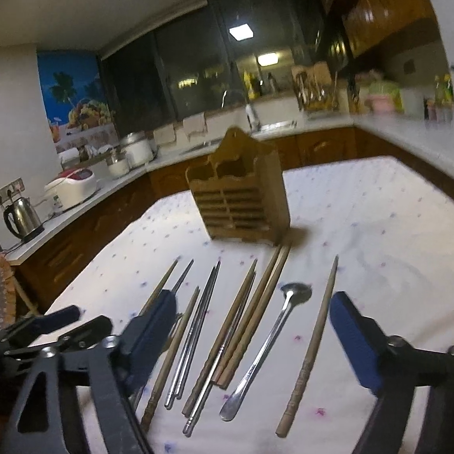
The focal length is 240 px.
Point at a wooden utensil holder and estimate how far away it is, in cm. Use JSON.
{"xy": [238, 189], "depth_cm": 34.4}
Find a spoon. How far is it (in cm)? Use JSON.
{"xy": [297, 292], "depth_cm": 26.5}
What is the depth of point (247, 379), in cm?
18.3
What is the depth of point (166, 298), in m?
0.10
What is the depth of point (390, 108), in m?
1.25
